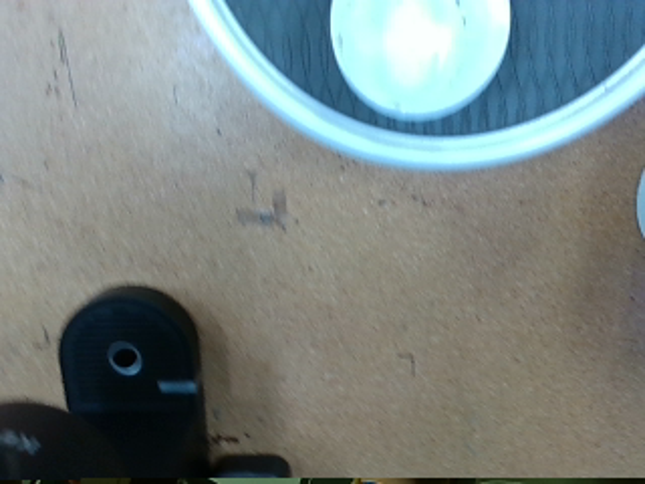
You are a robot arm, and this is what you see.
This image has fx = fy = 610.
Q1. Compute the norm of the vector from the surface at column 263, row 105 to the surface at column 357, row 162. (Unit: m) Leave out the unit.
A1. 0.092

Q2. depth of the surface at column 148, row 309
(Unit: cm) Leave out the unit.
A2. 53.5

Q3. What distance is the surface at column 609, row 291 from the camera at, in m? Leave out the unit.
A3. 0.551

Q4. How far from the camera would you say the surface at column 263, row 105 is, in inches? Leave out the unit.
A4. 20.2

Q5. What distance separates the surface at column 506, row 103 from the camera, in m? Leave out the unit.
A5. 0.336

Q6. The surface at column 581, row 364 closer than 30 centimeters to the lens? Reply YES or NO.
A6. NO

